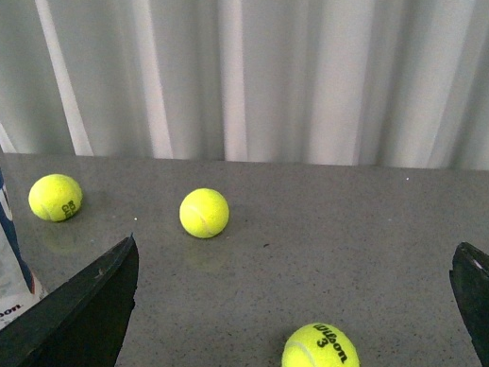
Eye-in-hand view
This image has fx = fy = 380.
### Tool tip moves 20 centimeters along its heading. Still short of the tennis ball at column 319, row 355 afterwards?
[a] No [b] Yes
a

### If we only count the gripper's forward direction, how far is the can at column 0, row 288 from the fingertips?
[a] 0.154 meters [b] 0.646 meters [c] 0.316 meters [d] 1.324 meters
a

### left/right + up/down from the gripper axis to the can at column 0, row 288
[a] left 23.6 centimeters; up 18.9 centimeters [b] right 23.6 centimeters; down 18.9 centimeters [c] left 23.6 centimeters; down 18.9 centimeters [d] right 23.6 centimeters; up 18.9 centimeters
c

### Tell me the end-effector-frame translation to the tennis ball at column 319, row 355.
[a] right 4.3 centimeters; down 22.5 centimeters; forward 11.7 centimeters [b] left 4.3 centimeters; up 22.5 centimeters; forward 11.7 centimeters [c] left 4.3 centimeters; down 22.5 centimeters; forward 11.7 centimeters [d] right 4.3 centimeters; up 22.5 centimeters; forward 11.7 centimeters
a

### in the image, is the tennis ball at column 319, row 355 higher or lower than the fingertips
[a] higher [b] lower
b

